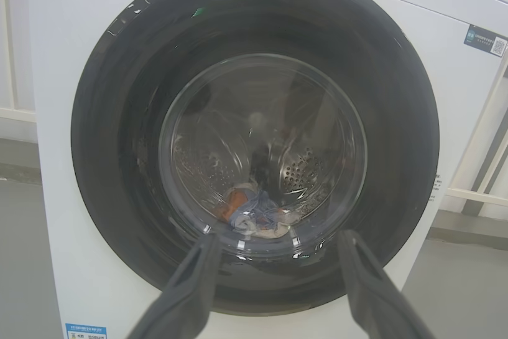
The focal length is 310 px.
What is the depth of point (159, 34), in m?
0.315
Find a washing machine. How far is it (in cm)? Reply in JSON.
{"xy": [261, 94], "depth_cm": 40.3}
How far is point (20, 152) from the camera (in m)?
1.158
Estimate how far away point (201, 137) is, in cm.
42.7
